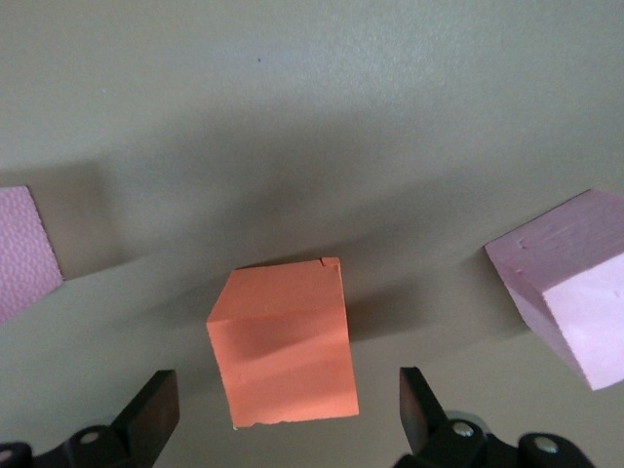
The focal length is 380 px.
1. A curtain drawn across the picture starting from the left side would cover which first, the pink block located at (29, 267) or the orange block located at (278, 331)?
the pink block
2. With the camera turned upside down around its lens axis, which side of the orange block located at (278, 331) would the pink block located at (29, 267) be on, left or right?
right
